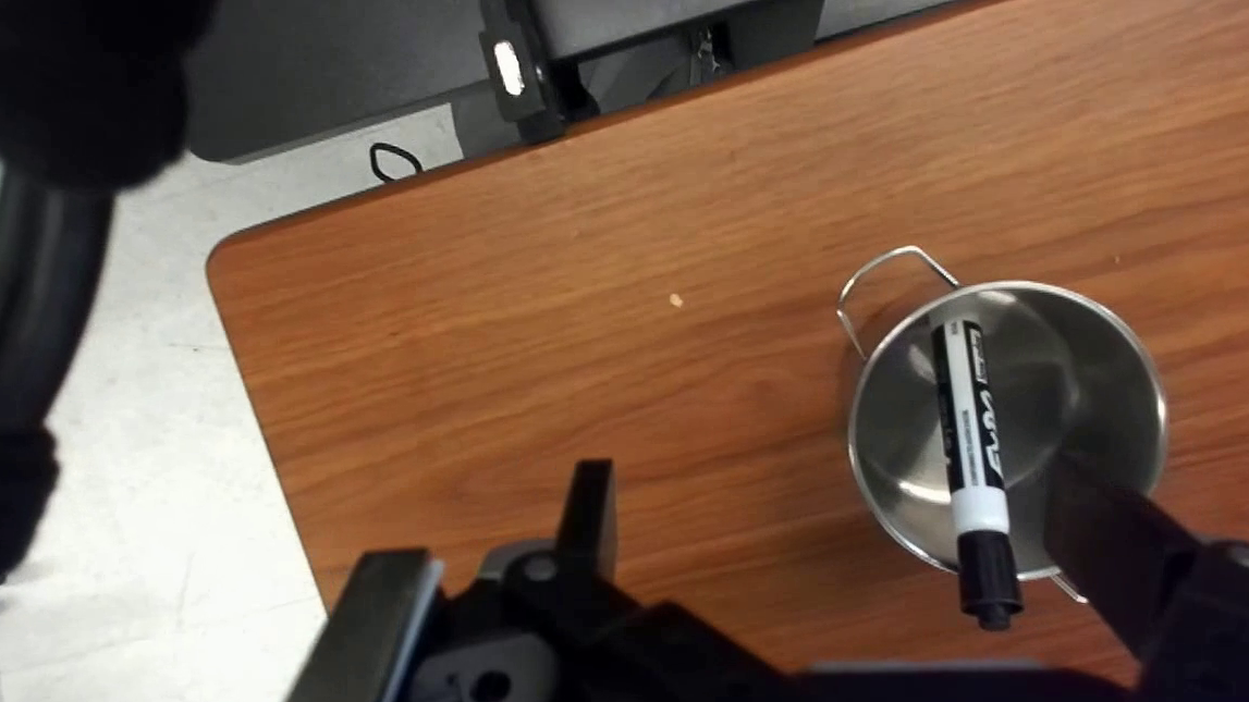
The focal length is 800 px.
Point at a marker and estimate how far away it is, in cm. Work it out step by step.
Location: (988, 583)
Endpoints: (949, 478), (1002, 471)
Apparent size = sqrt((1002 - 949)**2 + (478 - 471)**2) = 53 px
True size ~ 1.7 cm
Depth = focal length * true size / apparent size = 800 * 1.7 / 53 = 25.7 cm
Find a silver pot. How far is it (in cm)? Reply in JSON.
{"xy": [1075, 379], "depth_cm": 28.9}
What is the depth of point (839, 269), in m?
0.316
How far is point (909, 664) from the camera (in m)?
0.342
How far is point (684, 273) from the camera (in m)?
0.322
